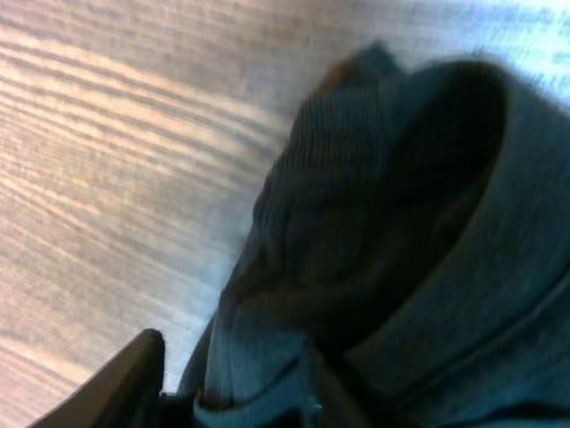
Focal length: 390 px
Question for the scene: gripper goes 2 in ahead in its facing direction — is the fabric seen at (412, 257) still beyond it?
No.
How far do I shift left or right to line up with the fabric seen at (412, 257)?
Right: 2.0 in.
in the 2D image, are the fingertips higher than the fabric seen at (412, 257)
No.
